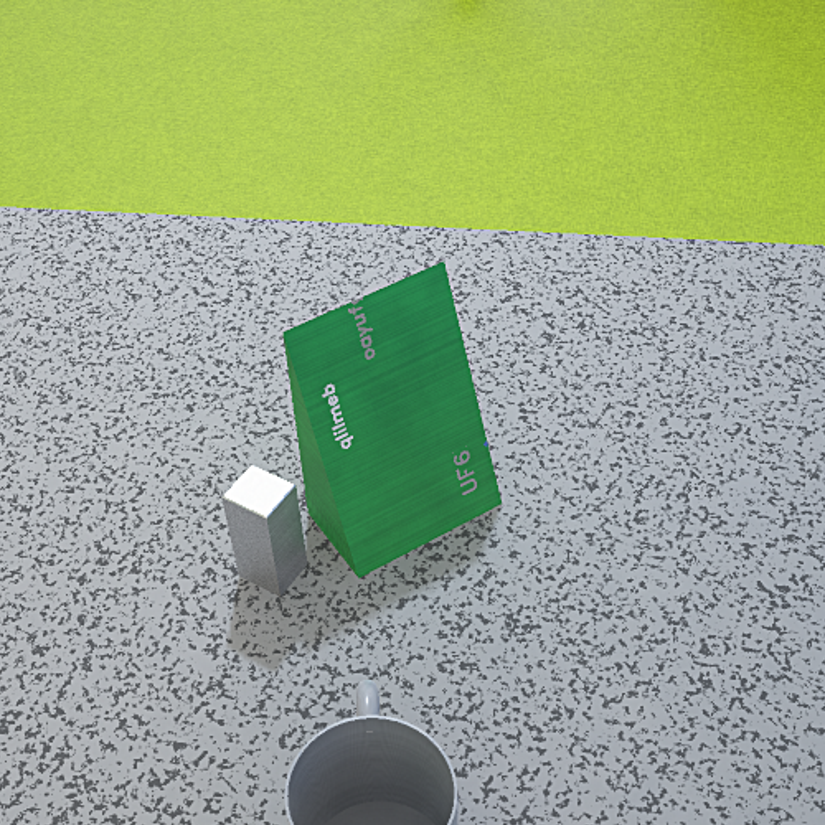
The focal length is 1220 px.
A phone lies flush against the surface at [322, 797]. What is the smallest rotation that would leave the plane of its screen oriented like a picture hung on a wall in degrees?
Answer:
1
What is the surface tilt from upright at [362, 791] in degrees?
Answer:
1
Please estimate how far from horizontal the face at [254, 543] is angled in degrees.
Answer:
90
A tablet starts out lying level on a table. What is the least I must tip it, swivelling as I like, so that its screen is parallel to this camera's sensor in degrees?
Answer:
45
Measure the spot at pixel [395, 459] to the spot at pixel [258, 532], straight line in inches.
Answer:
3.3
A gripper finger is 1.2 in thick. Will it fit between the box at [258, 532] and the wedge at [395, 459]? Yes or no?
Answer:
No
